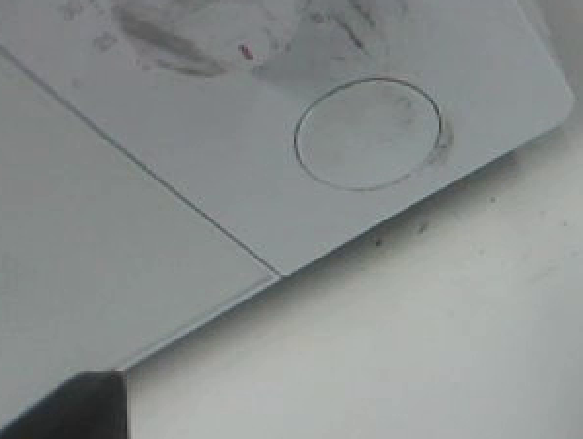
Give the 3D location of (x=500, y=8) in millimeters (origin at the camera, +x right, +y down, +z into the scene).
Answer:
(46, -47, 211)

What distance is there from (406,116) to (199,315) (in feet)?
0.28

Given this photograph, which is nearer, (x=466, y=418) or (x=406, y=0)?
(x=406, y=0)

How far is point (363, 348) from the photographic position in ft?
0.86

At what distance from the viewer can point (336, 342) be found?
26.9 cm

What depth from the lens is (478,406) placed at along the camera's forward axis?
0.753ft

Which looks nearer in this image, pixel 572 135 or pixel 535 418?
pixel 535 418

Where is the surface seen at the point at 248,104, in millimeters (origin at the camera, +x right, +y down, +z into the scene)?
(-10, -26, 223)

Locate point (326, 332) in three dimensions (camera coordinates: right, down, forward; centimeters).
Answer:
(1.0, 3.1, 27.3)

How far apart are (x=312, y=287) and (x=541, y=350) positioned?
0.08 metres

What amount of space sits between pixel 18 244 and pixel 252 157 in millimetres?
62

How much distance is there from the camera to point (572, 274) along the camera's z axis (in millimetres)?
233

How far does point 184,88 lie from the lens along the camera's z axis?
21.8 cm

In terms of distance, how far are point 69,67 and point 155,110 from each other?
21 mm

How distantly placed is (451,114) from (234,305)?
0.278 feet

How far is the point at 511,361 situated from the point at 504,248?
3.3cm

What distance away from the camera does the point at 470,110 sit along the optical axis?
23.2 cm

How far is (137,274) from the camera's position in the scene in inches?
10.23

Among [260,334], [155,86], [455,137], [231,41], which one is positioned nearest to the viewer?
[231,41]

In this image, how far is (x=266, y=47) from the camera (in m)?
0.19

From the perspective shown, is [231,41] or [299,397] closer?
[231,41]

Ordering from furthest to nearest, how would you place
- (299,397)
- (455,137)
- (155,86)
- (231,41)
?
(299,397) > (455,137) > (155,86) > (231,41)

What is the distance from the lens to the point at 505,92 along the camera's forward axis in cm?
22.9
